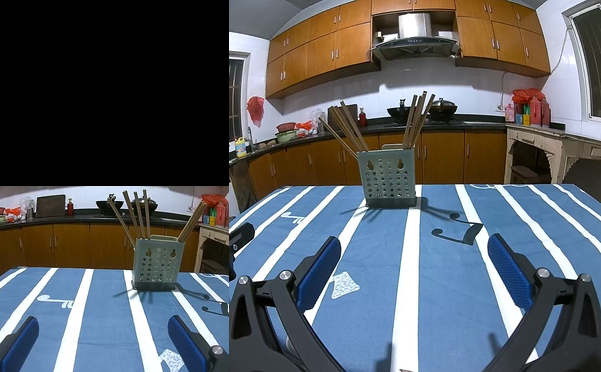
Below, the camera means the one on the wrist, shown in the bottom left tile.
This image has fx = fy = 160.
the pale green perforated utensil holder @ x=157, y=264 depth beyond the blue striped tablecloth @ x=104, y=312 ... 3 inches
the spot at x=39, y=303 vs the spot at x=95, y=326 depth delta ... 2 inches
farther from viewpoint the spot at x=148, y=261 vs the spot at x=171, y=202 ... The spot at x=171, y=202
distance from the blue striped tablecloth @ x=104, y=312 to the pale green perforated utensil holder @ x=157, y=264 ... 8 inches
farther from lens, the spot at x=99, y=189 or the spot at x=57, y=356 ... The spot at x=99, y=189
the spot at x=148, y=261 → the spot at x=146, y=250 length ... 1 inch
